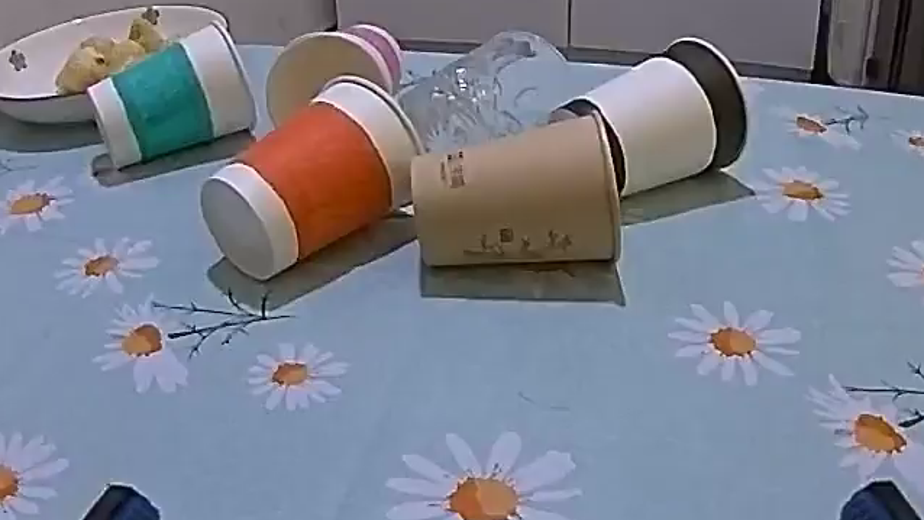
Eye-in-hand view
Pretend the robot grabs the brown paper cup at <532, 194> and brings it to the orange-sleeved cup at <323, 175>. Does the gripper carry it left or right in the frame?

left

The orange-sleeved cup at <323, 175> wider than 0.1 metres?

no

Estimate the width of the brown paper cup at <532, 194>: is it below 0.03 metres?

no

